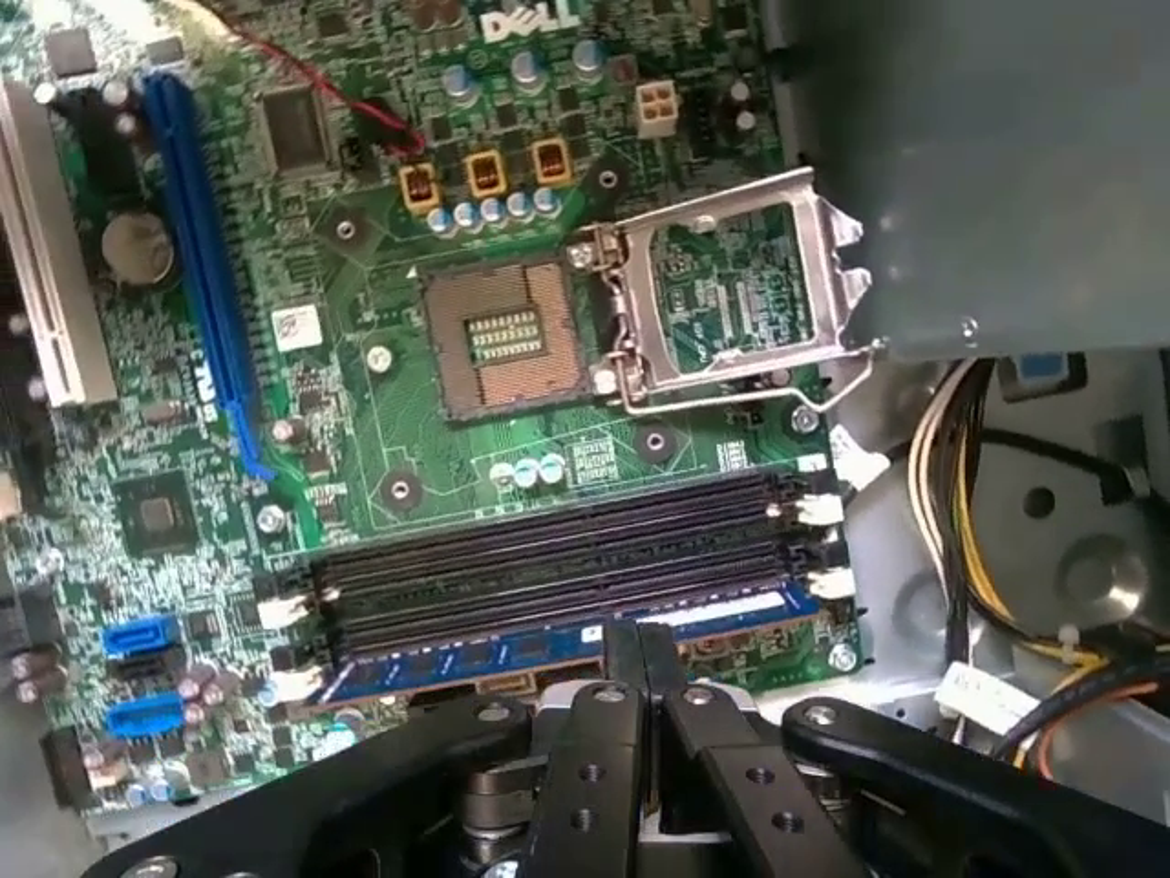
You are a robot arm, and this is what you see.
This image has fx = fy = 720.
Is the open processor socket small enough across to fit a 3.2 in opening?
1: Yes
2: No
1
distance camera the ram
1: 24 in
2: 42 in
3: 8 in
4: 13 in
3
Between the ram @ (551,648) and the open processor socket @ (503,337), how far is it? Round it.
3 in
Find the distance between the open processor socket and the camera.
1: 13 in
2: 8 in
2
